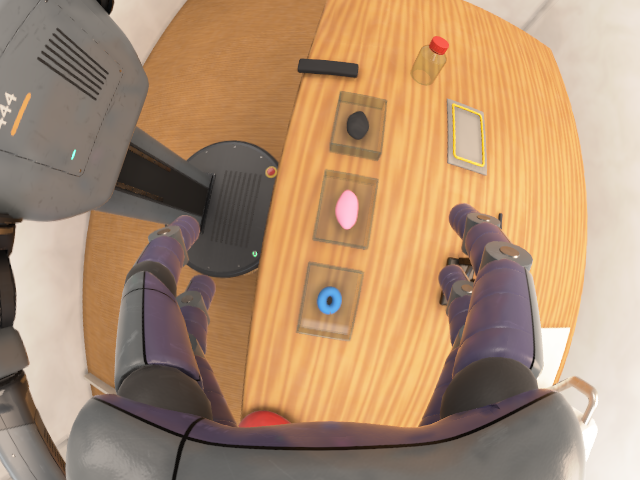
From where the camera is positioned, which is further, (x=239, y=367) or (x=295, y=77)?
(x=295, y=77)

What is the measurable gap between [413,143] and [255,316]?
484mm

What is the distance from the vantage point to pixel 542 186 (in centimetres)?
47.8

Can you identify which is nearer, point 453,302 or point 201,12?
point 453,302

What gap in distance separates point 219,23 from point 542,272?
2.355 meters

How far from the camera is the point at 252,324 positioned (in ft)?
1.539

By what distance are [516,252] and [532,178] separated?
65.3 centimetres

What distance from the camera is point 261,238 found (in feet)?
3.136

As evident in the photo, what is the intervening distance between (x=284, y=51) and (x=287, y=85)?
30.8 cm

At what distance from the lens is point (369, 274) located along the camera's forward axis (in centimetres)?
47.0

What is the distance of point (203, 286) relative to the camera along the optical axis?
0.495ft

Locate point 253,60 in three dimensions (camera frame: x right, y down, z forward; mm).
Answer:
(-423, -1143, 1275)

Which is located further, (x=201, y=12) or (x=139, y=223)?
(x=201, y=12)

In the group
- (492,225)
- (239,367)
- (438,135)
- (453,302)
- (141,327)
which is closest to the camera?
(141,327)

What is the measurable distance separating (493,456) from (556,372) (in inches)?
35.36

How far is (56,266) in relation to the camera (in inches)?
37.71

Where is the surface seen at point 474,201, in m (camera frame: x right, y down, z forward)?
(0.340, -0.085, 0.477)

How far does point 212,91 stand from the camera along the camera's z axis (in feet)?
4.152

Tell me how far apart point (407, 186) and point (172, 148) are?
1.376m

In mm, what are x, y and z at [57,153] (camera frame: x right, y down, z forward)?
(-293, -97, 157)

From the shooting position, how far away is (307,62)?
0.477 meters

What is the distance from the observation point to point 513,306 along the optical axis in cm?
5.0

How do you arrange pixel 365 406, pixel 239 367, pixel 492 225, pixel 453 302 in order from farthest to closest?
pixel 239 367
pixel 365 406
pixel 453 302
pixel 492 225
